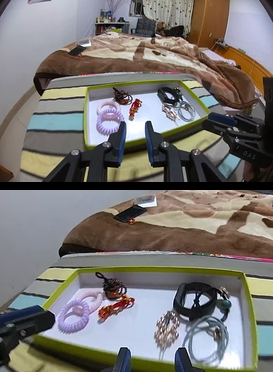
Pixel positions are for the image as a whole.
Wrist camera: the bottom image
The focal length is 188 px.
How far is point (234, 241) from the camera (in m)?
0.511
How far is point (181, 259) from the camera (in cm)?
33.6
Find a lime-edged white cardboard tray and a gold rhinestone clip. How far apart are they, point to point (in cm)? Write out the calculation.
Lime-edged white cardboard tray: at (250, 303), depth ≈ 19.1 cm
Gold rhinestone clip: at (167, 329), depth ≈ 21.9 cm
Offset across the image ≈ 9.8 cm
Depth offset = 21.9 - 19.1 = 2.8 cm
Straight-line distance = sqrt(offset across the image^2 + depth offset^2) = sqrt(9.8^2 + 2.8^2) = 10.2 cm
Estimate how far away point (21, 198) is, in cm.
96.1
